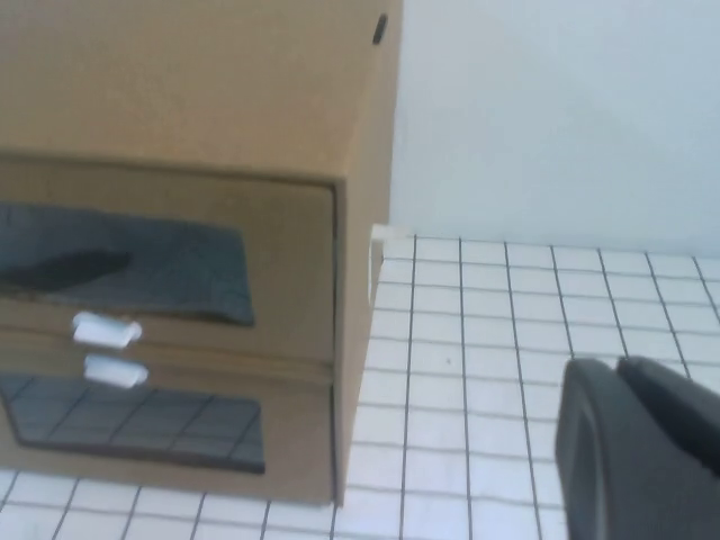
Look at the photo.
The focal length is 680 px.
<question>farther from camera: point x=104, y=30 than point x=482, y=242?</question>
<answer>No.</answer>
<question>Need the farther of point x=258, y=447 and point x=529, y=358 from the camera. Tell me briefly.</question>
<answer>Between point x=258, y=447 and point x=529, y=358, the object deeper in the scene is point x=529, y=358.</answer>
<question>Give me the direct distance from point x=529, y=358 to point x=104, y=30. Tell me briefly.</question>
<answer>The direct distance between point x=529, y=358 and point x=104, y=30 works out to 44.3 cm.</answer>
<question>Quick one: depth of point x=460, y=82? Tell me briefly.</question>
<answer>From the lens, point x=460, y=82 is about 66.3 cm away.</answer>
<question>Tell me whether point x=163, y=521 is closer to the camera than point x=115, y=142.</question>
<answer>No.</answer>
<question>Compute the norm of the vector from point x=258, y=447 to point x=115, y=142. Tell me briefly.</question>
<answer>The 3D distance between point x=258, y=447 and point x=115, y=142 comes to 23.2 cm.</answer>
